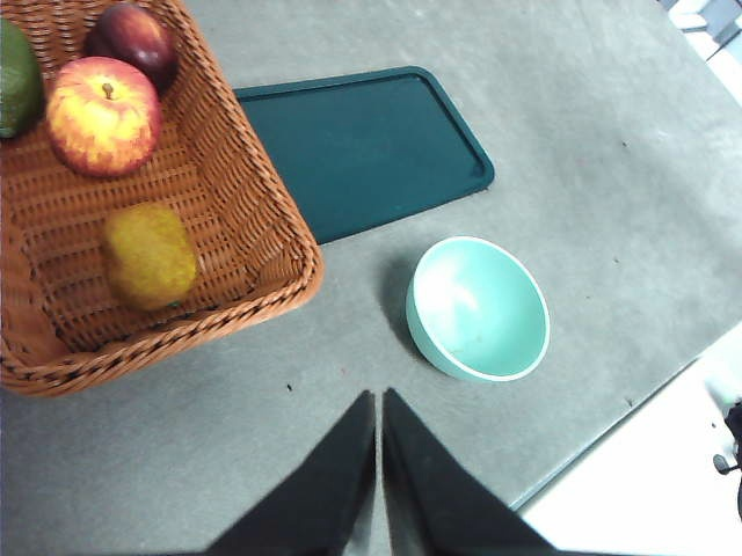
What's the horizontal offset of the yellow-brown fruit at (148,256) from the tool tip in this view, in inches?
left 5.5 inches

How far must I translate sideways so my jaws align with the dull green fruit at (17,79), in inches?
left 9.2 inches

After a 18 inches push forward along its pointing axis, is the end effector still shy of the yellow-brown fruit at (148,256)?
nope

By how much should the gripper move forward to bring its tips level with the dull green fruit at (17,79), in inches?
10.1 inches

